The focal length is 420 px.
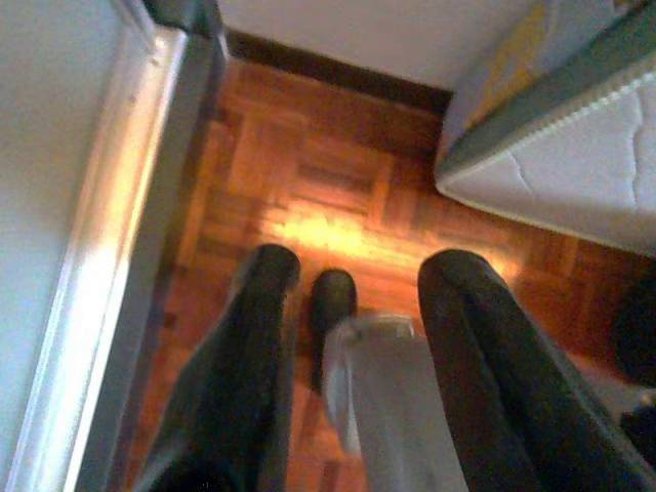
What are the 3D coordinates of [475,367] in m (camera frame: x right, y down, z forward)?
(0.025, 0.021, 0.070)

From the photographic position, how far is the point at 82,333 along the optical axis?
0.488 m

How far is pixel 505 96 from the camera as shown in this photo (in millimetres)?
406

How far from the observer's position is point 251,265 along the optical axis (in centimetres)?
9.7

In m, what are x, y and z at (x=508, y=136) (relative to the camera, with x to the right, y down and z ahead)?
(0.172, -0.105, 0.391)

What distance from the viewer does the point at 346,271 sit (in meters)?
0.657

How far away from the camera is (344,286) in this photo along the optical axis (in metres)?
0.636

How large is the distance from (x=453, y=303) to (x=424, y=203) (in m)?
0.603

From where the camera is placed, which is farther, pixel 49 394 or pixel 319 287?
pixel 319 287

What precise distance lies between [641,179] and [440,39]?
0.270 m

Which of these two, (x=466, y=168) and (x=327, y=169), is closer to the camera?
(x=466, y=168)

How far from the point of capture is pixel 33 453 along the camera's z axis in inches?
18.43

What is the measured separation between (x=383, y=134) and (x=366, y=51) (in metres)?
0.132

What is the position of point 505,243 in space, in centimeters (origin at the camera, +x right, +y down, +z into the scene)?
(28.9, -0.5, 67.0)

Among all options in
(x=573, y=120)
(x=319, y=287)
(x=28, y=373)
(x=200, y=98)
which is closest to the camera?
(x=573, y=120)

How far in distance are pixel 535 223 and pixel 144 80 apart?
0.606m

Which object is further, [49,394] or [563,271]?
[563,271]

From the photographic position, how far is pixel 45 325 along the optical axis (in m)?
0.457

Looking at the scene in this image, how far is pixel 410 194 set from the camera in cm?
66.3

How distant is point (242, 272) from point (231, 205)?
561 mm

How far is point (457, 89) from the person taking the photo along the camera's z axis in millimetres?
615

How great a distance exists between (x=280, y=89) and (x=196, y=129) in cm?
17.1

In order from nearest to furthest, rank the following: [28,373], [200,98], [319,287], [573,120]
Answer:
[573,120], [28,373], [200,98], [319,287]
